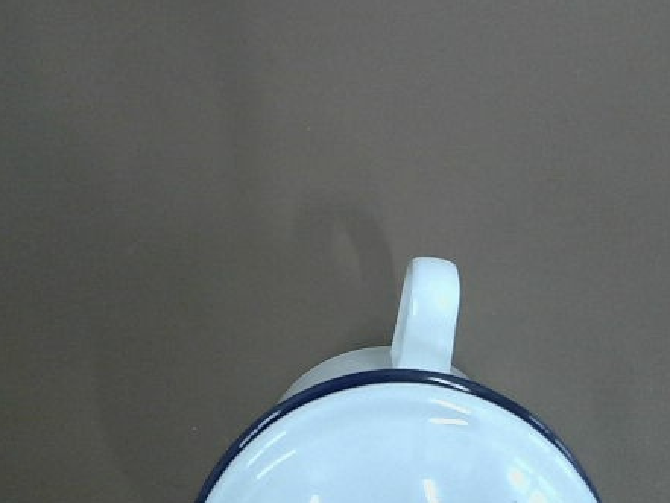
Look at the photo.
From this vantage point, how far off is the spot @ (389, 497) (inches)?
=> 6.5 inches
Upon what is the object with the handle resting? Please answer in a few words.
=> On a plain greyish-brown surface.
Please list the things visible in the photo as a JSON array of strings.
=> ["white mug with a dark blue rim", "greyish-brown surface"]
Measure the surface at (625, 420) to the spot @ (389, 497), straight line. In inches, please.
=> 5.8 inches
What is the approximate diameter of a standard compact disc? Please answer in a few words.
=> Approximately 12 centimetres.
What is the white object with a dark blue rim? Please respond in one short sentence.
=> It is a white mug with a handle.
